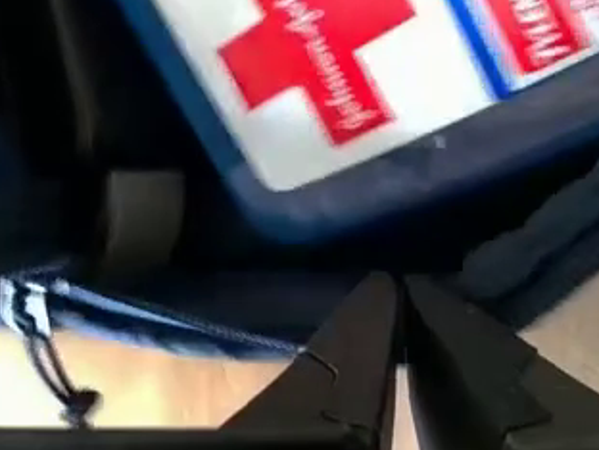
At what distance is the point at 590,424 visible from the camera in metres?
0.057

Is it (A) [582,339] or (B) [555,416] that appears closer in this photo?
(B) [555,416]

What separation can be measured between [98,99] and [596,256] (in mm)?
121

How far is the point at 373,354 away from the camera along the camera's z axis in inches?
2.89

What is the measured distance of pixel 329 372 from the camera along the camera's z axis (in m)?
0.069

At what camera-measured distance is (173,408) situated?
0.220m

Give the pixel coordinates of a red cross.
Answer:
(311, 24)

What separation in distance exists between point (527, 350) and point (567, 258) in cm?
3.9

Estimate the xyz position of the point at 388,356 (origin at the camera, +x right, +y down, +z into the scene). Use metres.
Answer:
(0.011, 0.015, 0.074)

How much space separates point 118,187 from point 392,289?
0.085 m

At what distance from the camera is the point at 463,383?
0.230 ft

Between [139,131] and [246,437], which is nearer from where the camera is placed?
[246,437]

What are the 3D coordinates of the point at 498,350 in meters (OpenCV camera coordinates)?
(0.024, 0.015, 0.073)

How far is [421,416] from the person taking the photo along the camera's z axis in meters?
0.091

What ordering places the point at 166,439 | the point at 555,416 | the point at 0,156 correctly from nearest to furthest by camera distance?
the point at 166,439 < the point at 555,416 < the point at 0,156

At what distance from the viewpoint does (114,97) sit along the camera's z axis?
0.159 meters

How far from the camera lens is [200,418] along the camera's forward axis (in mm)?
214
